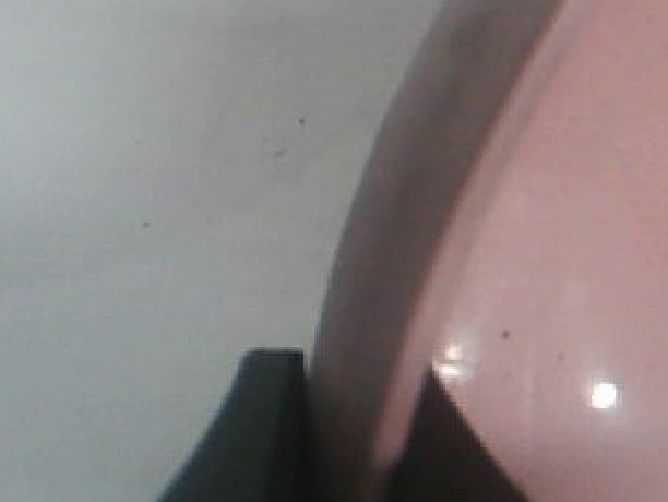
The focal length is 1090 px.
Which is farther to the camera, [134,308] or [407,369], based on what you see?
[134,308]

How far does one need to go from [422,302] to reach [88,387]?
15.6cm

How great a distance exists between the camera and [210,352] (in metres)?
0.240

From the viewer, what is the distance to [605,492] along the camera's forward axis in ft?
0.426

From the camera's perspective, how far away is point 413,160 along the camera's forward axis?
8.7cm

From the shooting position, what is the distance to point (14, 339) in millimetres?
214

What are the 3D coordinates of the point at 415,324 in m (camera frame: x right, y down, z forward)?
(0.006, 0.006, 0.085)

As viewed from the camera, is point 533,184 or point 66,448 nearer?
point 533,184

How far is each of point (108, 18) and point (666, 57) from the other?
11.5 cm

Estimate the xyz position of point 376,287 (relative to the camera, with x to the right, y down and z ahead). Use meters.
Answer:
(0.003, 0.003, 0.089)

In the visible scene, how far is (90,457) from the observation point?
23.5 centimetres

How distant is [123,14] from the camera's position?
0.196 m

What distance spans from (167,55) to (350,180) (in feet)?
0.178

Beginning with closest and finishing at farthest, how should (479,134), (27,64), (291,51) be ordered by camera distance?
(479,134)
(27,64)
(291,51)

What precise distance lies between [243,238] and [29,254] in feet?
0.148

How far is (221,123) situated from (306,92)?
20 mm

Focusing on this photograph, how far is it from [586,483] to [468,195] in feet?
0.194

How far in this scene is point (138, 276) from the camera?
222 mm

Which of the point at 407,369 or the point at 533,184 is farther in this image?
the point at 533,184

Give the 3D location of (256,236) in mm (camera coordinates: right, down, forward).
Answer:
(-17, -3, 232)

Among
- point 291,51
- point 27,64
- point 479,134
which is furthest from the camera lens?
point 291,51

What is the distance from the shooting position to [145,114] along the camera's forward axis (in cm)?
20.7

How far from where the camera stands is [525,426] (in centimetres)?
12.0
